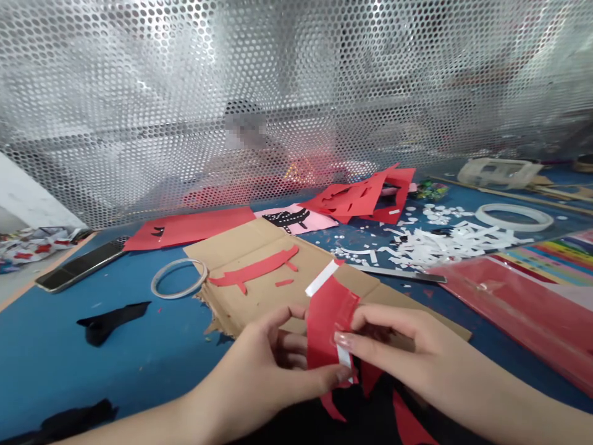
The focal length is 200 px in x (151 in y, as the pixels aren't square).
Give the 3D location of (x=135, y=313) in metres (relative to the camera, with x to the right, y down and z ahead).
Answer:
(-0.217, 0.162, 0.243)

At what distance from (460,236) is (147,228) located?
0.634 m

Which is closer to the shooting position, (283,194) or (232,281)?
(232,281)

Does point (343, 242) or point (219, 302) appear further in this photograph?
point (343, 242)

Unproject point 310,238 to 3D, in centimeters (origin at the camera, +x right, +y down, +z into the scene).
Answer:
(2.5, 4.0, 37.7)

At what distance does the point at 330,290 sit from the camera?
16.6 centimetres

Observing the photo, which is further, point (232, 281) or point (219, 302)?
point (232, 281)

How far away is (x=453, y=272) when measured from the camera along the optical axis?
10.98 inches

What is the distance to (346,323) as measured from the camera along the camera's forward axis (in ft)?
0.520

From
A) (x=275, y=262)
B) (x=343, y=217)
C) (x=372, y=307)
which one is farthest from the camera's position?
(x=343, y=217)

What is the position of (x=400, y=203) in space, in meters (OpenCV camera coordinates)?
(0.203, -0.050, 0.409)

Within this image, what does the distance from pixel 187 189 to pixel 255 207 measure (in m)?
0.201

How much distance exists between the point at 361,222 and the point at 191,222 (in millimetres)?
391

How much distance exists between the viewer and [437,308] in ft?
0.797

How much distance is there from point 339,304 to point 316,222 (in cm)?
27.3

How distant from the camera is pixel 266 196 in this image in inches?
21.65

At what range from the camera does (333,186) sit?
53.6cm

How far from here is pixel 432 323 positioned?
0.143 meters

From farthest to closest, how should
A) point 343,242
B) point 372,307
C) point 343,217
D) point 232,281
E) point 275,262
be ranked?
point 343,217
point 343,242
point 275,262
point 232,281
point 372,307

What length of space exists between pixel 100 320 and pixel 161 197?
1.244 feet

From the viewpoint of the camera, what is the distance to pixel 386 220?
410 millimetres

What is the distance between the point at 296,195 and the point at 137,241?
1.361ft

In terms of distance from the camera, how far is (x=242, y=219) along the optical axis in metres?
0.457
